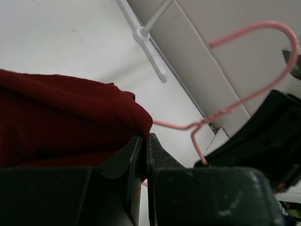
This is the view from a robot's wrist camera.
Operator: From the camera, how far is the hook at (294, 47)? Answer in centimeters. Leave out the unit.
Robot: 17.2
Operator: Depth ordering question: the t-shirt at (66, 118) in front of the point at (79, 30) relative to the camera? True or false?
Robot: true
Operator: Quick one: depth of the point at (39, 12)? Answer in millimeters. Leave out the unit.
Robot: 484
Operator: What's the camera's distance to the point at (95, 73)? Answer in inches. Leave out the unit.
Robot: 20.7
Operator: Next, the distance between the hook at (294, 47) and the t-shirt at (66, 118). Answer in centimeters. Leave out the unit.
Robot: 22.2
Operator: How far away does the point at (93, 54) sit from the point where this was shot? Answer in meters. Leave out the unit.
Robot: 0.541
